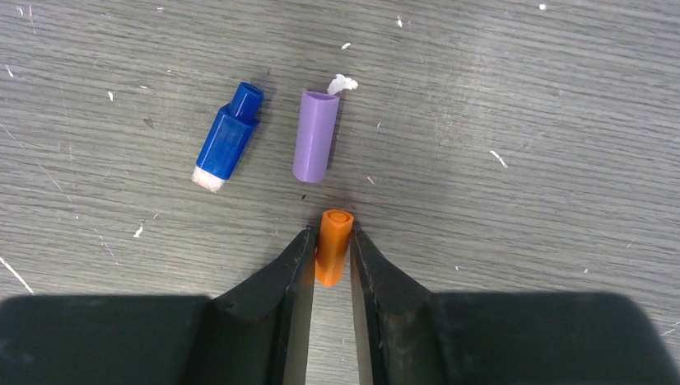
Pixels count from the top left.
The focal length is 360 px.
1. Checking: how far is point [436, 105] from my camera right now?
about 12.5cm
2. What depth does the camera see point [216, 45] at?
about 11.9cm
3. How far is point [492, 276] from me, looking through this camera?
about 15.7cm
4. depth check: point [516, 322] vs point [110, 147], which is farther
point [110, 147]
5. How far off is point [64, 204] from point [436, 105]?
about 15.5cm
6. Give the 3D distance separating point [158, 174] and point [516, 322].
about 14.0cm
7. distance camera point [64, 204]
about 14.6cm
